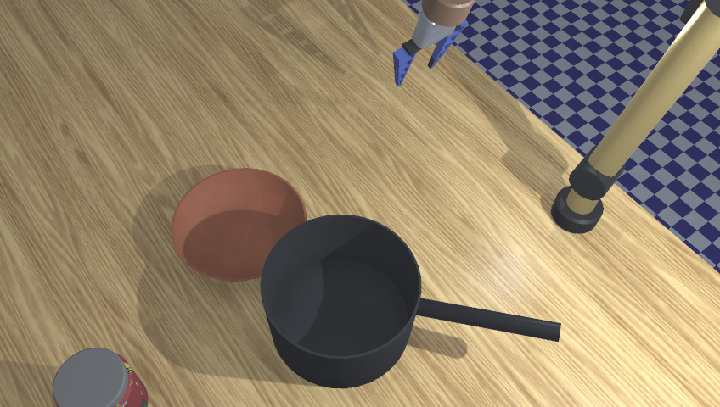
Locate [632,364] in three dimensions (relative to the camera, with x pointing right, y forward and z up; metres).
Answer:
(0.368, 0.878, -0.217)

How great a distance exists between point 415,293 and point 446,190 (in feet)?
0.809

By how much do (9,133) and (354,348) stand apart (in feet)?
2.227

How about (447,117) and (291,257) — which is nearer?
(291,257)

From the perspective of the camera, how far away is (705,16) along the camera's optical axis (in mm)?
657

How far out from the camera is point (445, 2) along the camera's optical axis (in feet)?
2.756

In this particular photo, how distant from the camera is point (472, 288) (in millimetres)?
935

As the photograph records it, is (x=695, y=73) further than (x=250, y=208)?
No

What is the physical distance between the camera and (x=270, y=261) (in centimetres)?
83.1

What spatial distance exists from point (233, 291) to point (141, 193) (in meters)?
0.232

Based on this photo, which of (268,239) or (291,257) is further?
(268,239)

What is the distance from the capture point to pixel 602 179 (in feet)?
2.901

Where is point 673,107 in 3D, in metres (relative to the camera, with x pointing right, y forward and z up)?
(1.012, 2.099, 0.311)

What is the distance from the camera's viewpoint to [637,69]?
219.4cm

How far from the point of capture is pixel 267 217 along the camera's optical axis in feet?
3.244

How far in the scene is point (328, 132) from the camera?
3.584 feet

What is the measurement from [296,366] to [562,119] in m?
1.500

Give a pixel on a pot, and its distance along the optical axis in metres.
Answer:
(357, 301), 0.914 metres
